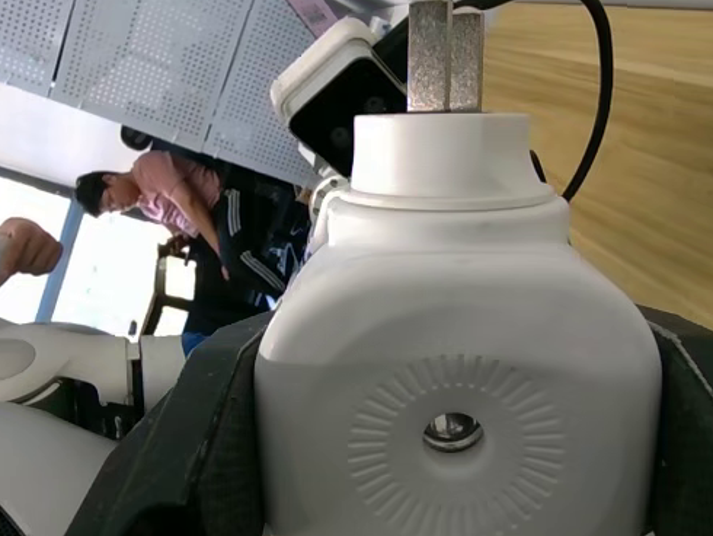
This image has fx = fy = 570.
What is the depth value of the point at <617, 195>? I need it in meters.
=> 0.455
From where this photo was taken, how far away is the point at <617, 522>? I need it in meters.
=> 0.077
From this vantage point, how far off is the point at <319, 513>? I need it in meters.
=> 0.080
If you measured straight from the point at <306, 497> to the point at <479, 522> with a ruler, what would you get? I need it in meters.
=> 0.025
